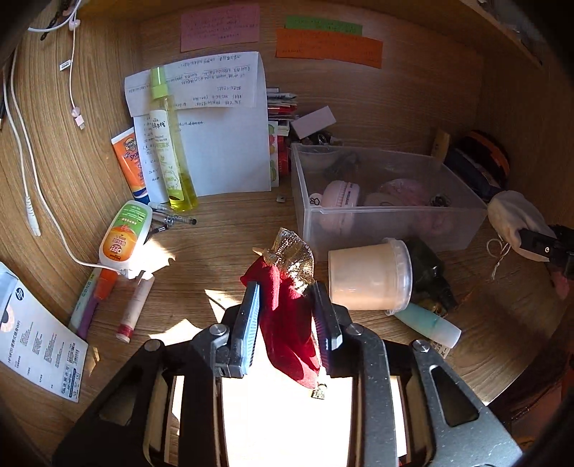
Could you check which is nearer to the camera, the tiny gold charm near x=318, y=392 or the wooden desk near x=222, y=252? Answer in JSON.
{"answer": "tiny gold charm"}

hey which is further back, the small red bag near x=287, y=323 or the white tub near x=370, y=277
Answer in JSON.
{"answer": "white tub"}

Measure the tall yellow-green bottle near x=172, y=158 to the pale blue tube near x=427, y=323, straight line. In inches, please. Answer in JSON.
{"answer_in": 13.6}

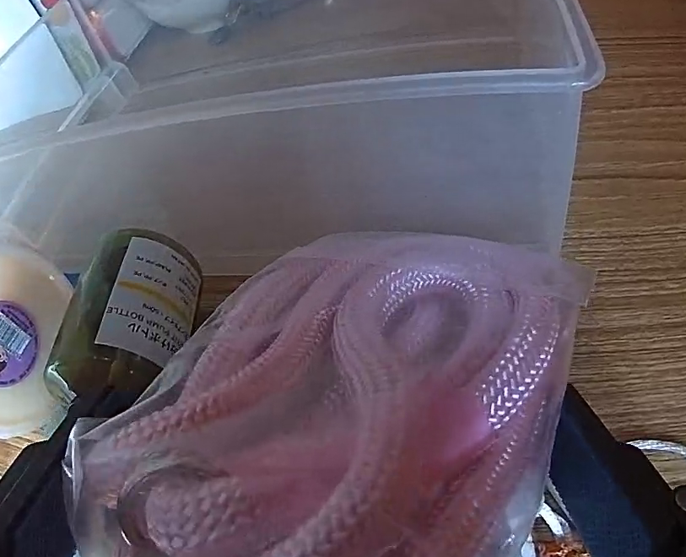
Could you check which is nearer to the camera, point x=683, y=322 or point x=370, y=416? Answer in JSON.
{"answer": "point x=370, y=416"}

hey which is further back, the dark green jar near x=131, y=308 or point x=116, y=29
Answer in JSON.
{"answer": "point x=116, y=29"}

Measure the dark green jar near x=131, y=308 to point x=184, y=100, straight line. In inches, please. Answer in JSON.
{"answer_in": 6.9}

